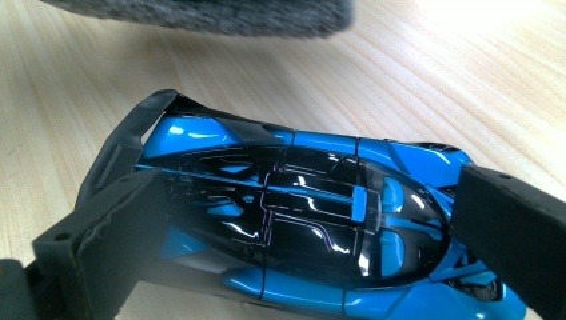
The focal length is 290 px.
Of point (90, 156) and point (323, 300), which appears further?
point (90, 156)

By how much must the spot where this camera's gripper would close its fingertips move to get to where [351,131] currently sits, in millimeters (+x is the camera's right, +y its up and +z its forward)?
(25, 20, 30)

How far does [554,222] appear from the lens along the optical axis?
0.057 metres

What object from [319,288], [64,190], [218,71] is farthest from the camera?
[218,71]

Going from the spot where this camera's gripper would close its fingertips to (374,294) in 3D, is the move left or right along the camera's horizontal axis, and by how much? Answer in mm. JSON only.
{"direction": "right", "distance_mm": 18}

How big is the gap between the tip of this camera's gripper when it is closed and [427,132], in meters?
0.071

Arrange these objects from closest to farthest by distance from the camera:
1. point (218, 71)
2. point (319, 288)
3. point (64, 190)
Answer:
point (319, 288), point (64, 190), point (218, 71)

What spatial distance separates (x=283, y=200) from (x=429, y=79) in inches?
4.69

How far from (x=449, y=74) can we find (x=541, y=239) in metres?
0.123

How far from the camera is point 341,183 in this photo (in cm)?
9.1

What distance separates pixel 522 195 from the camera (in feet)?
0.215

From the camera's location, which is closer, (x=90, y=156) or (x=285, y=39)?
(x=90, y=156)

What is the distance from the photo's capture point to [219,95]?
0.156 metres

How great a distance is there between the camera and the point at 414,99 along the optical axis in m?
0.151

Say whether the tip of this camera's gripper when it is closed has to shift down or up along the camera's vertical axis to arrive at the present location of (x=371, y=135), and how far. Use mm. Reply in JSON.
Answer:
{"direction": "up", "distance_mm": 18}

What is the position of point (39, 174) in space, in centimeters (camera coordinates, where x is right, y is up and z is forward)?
(-11.5, -0.7, 13.6)

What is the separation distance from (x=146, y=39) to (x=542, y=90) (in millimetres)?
228

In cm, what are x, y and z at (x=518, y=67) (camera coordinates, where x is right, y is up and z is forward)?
(13.1, 5.1, 16.0)

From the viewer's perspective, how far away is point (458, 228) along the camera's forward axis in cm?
9.2

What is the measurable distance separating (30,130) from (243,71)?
0.115 m

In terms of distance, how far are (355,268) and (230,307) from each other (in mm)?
50

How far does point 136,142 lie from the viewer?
0.346 feet

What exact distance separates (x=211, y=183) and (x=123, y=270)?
4.0 centimetres

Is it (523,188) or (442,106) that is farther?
(442,106)

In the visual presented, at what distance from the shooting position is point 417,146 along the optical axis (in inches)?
4.23

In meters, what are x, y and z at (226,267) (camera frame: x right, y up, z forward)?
(-0.017, -0.033, 0.089)

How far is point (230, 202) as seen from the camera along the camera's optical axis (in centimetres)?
9.3
